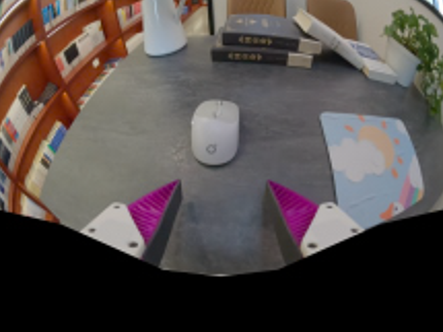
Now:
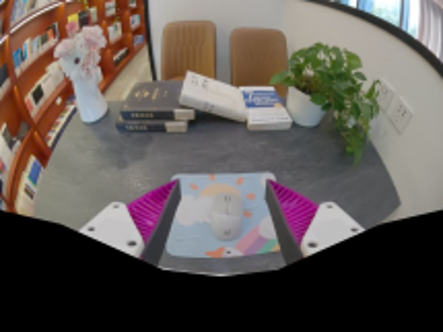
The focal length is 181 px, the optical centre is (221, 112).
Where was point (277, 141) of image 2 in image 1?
[391, 92]
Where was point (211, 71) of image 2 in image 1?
hidden
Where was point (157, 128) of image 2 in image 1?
[275, 60]
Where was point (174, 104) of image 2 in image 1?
[295, 33]
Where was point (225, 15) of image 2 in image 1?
out of view
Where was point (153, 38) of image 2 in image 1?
out of view
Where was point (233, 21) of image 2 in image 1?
out of view
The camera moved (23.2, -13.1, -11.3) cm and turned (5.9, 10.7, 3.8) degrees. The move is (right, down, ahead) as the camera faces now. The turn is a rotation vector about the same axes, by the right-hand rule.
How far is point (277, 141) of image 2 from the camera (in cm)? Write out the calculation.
In image 1: (391, 92)
Lens distortion: too large to triangulate
Estimated depth ≈ 51.4 cm
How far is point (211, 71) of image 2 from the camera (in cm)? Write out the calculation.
In image 1: hidden, so can't triangulate
Estimated depth ≈ 133.0 cm
